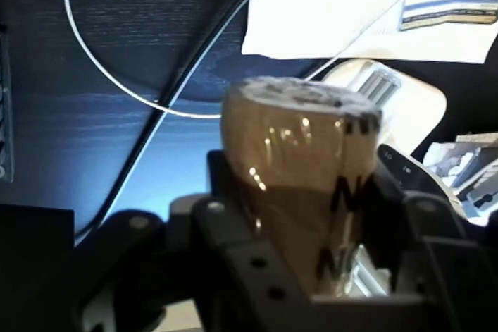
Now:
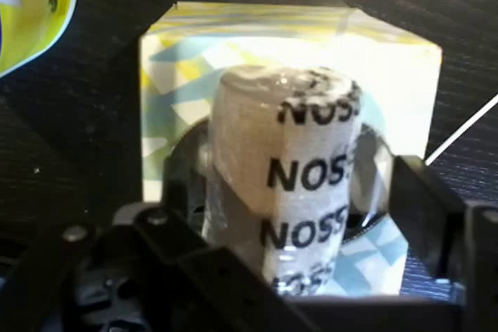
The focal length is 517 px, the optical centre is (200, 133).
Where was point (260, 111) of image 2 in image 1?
moved
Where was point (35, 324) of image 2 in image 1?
on the gripper
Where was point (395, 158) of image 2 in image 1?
moved
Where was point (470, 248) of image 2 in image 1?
on the gripper
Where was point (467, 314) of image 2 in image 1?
on the gripper
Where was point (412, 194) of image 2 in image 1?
on the gripper
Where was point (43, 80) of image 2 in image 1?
out of view
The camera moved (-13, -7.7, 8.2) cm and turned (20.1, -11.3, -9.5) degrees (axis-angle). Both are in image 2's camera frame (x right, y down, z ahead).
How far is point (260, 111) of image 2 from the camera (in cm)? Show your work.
Match in image 1: it moved, so can't triangulate
Depth by eye ≈ 14.5 cm
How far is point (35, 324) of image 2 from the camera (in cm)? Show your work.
Match in image 1: it moves with the camera, so can't triangulate
Depth by eye ≈ 8.7 cm
